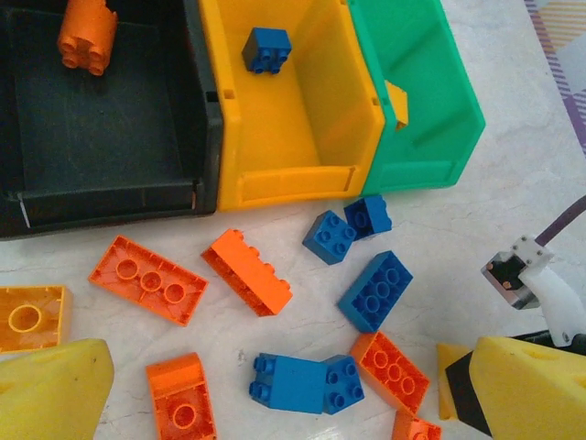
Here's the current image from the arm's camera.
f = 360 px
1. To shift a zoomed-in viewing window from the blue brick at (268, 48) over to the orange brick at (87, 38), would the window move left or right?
left
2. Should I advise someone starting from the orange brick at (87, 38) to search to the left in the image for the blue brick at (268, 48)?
no
